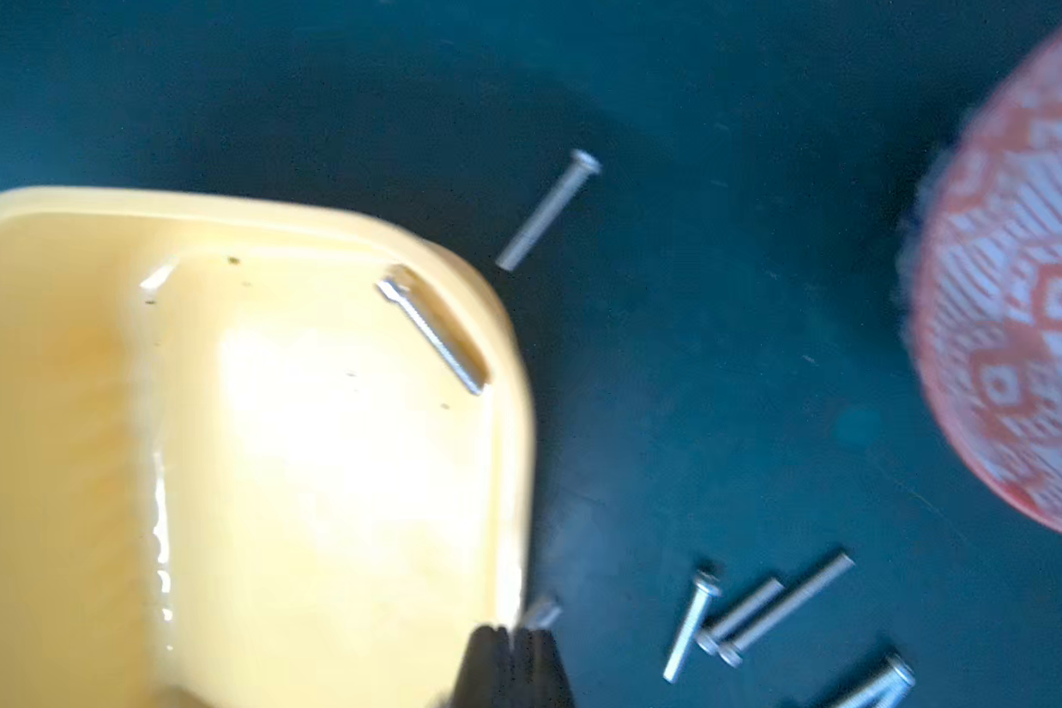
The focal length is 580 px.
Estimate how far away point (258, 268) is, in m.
0.197
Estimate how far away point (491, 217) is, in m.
0.190
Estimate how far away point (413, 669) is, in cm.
22.4
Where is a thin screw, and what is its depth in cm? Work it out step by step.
Location: (707, 590)
Opposite edges: (678, 674), (710, 574)
Apparent span = sqrt((710 - 678)^2 + (674 - 574)^2) = 105 px
Actual span ≈ 3.9 cm
Distance from the camera = focal length * actual span / apparent span = 580 * 3.9 / 105 = 21.5 cm
